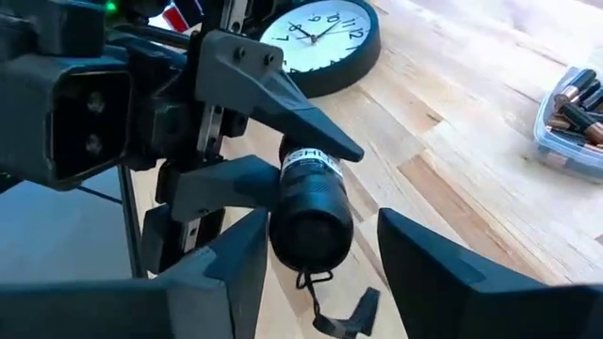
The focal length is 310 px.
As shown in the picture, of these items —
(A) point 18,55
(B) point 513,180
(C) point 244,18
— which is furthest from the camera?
(B) point 513,180

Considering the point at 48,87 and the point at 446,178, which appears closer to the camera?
the point at 48,87

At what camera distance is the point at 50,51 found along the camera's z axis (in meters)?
0.11

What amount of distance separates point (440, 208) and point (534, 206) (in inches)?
3.27

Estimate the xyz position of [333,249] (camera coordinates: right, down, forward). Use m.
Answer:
(0.010, 0.025, 0.097)

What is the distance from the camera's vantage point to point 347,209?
0.10 meters

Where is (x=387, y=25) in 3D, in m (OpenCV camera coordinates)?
(0.140, -0.235, 0.494)

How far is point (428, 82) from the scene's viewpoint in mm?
408

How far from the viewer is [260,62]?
0.488ft

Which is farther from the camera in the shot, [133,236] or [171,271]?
[133,236]

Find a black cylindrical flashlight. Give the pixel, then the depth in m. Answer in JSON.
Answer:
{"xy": [311, 201], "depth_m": 0.095}

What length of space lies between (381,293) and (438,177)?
0.454 feet

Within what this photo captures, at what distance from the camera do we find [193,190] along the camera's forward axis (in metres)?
0.15

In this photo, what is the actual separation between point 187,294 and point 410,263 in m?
0.06

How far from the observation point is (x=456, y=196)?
0.31 m

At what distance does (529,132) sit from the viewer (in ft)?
1.08

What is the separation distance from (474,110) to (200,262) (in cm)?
38.7

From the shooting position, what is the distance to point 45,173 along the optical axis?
11.1cm
